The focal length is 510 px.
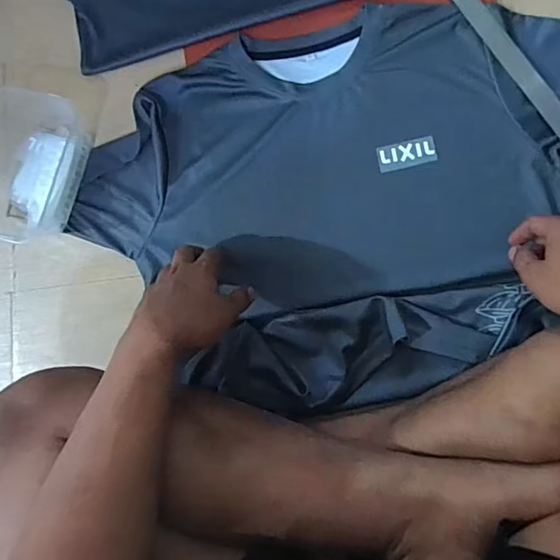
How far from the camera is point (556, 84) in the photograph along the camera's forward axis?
538mm

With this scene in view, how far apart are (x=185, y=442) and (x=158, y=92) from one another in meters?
0.397

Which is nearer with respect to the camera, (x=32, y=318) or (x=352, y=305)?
(x=352, y=305)

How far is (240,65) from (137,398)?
0.394 meters

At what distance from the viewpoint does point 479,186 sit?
55.0cm

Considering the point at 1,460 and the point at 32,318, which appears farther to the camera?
the point at 32,318

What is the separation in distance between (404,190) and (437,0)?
230 mm

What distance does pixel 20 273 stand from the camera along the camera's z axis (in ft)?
2.140

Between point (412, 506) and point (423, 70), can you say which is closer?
point (412, 506)

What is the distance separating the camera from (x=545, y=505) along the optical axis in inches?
17.28

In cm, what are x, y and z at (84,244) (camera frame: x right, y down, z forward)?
(-23.6, -4.9, 62.7)

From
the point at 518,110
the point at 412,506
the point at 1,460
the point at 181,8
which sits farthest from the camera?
the point at 181,8

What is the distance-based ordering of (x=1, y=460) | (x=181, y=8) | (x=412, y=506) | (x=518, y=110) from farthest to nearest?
(x=181, y=8) → (x=518, y=110) → (x=412, y=506) → (x=1, y=460)

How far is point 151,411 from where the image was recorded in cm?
42.1

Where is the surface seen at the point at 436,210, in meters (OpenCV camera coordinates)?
(0.179, -0.082, 0.564)

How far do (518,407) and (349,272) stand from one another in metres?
0.218

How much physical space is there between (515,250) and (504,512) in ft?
0.760

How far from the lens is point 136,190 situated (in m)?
0.623

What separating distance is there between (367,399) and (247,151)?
1.028ft

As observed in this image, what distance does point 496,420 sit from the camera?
453 millimetres

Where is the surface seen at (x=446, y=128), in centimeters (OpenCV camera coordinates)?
(19.0, -17.5, 55.4)

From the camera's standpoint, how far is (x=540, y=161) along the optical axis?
0.538 m

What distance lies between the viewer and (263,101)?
0.583 meters
